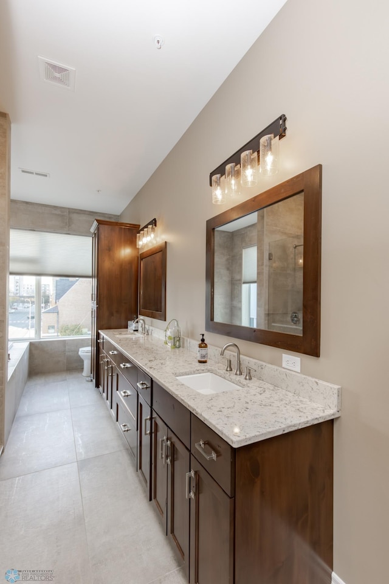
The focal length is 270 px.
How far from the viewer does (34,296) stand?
482 cm

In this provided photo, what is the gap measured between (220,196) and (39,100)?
1.72 m

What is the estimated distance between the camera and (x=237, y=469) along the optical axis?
3.02 ft

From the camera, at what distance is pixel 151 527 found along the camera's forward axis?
5.40 ft

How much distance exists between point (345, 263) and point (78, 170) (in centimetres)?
340

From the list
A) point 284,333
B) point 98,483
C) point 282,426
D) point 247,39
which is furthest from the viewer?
point 98,483

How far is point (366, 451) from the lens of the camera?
3.49 ft

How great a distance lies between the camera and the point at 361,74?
3.59ft

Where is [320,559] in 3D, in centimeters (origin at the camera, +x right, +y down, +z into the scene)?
(53, 111, 115)

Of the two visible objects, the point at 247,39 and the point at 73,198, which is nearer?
the point at 247,39

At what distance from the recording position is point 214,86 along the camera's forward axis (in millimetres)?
2035

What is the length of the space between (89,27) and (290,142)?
1382mm

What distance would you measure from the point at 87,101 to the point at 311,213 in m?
2.06

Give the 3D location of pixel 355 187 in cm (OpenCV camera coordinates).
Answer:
(65, -42, 112)

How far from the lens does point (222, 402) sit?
4.06ft

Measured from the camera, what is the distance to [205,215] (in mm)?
2221

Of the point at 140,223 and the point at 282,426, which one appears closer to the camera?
the point at 282,426

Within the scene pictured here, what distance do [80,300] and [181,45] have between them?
172 inches

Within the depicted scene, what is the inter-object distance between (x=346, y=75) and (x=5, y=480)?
3.21 metres

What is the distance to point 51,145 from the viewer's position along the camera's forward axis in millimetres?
2891

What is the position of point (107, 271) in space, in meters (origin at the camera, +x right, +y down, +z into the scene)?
(-1.24, -0.29, 3.90)

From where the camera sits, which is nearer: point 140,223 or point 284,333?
point 284,333

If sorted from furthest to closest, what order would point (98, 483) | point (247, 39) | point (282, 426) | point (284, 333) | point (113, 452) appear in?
point (113, 452) > point (98, 483) > point (247, 39) > point (284, 333) > point (282, 426)
